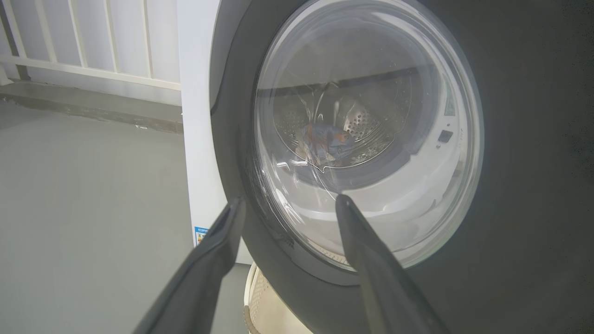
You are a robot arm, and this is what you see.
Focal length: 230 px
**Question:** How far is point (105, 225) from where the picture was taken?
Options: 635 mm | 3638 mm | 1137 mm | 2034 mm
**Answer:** 635 mm

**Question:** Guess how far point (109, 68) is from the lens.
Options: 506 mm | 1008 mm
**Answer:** 1008 mm

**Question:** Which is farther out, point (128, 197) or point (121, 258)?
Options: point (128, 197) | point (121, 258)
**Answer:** point (128, 197)

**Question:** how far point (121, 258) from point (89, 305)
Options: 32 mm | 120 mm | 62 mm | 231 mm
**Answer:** 120 mm

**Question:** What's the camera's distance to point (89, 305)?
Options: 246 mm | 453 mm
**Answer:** 453 mm

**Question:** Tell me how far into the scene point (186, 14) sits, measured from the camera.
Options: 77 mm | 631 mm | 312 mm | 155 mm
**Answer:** 312 mm

